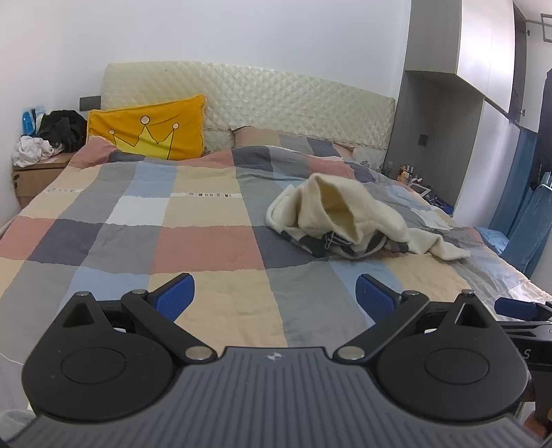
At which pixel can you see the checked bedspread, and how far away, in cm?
[207, 241], 58.2 cm

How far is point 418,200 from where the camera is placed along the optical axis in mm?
1152

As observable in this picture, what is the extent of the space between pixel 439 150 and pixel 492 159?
448 mm

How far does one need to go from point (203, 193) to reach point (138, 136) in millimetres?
620

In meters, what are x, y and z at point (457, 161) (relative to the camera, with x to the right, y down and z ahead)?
(1.238, -0.379, 1.432)

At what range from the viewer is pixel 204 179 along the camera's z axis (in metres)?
0.963

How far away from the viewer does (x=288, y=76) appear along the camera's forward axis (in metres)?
1.326

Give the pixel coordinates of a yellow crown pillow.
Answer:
[148,132]

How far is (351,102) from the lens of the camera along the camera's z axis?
1.440m

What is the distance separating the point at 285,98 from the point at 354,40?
65.2 cm

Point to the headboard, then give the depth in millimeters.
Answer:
[258,92], 1333 millimeters

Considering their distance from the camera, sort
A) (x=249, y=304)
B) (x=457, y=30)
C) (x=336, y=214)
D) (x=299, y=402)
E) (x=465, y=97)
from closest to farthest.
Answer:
(x=299, y=402), (x=249, y=304), (x=336, y=214), (x=457, y=30), (x=465, y=97)

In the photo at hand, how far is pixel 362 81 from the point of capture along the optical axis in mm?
1468

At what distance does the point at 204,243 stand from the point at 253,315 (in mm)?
234

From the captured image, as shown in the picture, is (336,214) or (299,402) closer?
(299,402)

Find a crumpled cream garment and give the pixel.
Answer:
(348, 214)

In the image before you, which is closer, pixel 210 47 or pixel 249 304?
pixel 249 304

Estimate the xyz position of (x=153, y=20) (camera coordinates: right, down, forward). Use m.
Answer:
(-0.728, -1.163, 1.076)

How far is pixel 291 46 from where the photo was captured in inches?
51.37

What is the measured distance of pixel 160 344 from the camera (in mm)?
64

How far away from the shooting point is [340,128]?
148.2cm
